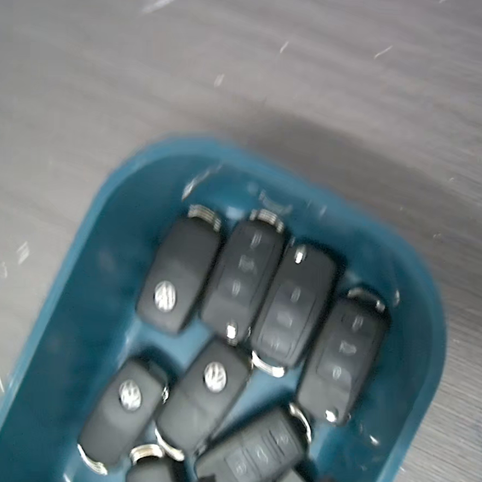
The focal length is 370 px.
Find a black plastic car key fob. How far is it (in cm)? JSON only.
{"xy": [301, 286], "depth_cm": 19.1}
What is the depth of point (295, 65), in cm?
21.8
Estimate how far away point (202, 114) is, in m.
0.226
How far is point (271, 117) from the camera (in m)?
0.220
